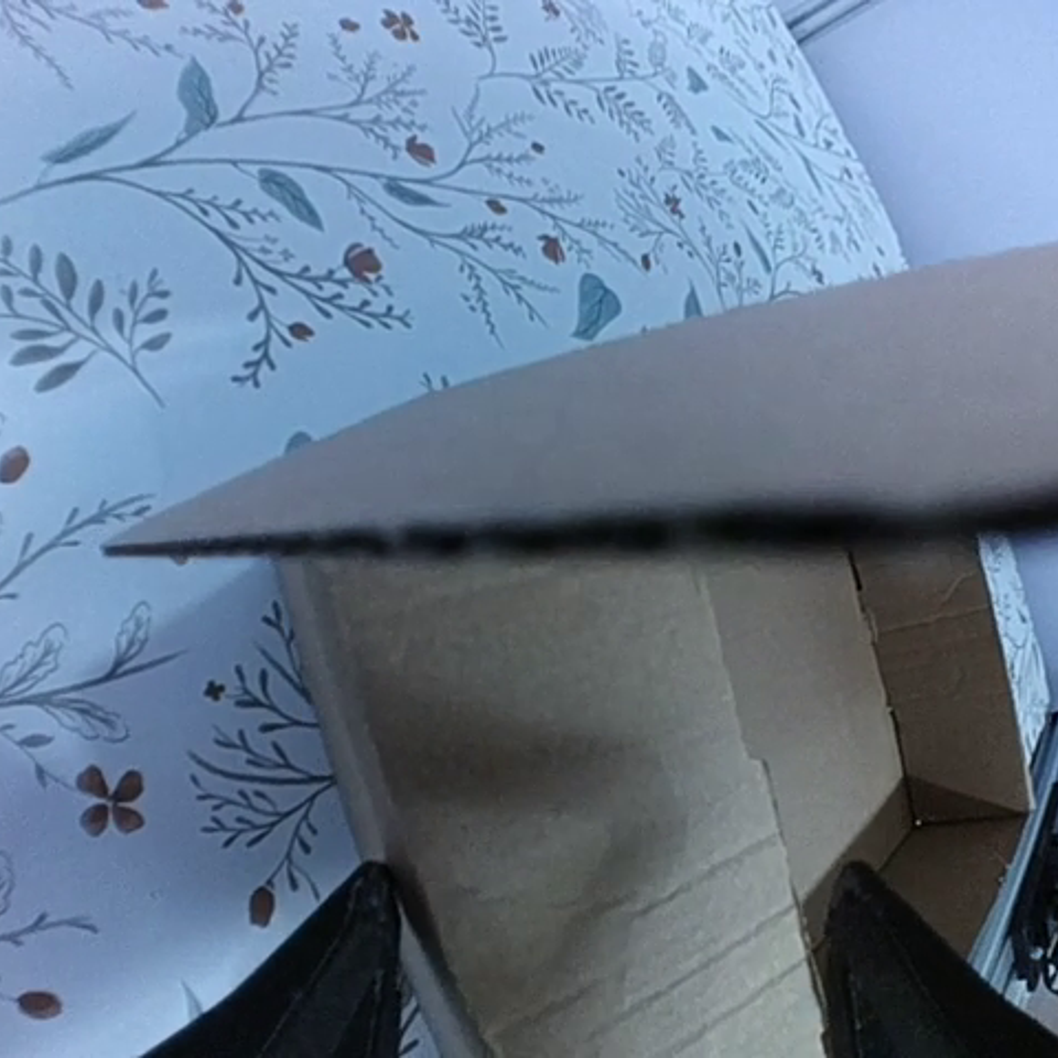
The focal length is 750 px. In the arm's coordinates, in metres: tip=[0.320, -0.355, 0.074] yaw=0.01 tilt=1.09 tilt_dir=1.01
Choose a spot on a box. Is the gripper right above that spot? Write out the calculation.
Box: at (616, 761)
Where the gripper would land: (460, 886)
Offset right in the picture: about 0.037 m
Offset up in the picture: about 0.025 m
Picture right, in the arm's axes = (cos(yaw), sin(yaw)) = (cos(0.01), sin(0.01)) = (1.000, 0.010)
Picture up, in the arm's axes = (-sin(yaw), cos(yaw)) = (-0.010, 1.000)
Move = offset right * picture right + offset up * picture up = 0.037 * (1.000, 0.010) + 0.025 * (-0.010, 1.000) = (0.037, 0.025) m
Target = tip + move = (0.320, -0.355) + (0.037, 0.025) = (0.357, -0.330) m
Distance to move = sqrt(0.037^2 + 0.025^2) = 0.045 m
Lined up (within 0.02 m)? 0.045 >= 0.02, so no
